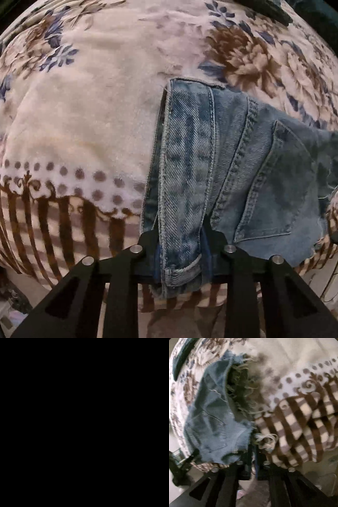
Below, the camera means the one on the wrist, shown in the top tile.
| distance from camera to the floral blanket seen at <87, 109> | 0.15 meters |
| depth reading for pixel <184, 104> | 0.10 meters |
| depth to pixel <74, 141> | 0.15 meters |
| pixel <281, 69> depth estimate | 0.19 meters |
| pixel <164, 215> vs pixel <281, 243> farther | Pixel <281, 243> |
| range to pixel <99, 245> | 0.15 meters |
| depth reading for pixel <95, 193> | 0.15 meters |
